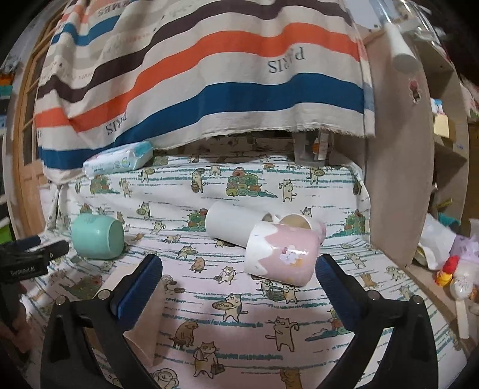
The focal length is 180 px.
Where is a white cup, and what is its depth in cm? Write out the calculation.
Pixel: (230, 223)
Edge pixels: (235, 244), (245, 207)
Span in the image = sqrt((245 - 235)^2 + (244 - 207)^2) = 38 px
Physical span ≈ 7.3 cm
Depth = focal length * physical span / span in the image = 180 * 7.3 / 38 = 34.6 cm
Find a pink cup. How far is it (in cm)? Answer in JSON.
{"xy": [281, 253], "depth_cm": 22.0}
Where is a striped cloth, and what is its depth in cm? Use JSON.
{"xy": [172, 73], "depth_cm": 35.2}
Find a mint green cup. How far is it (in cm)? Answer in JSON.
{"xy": [97, 235], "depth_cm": 25.1}
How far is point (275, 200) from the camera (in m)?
0.409
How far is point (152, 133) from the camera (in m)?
0.440
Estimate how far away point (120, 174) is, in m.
0.397
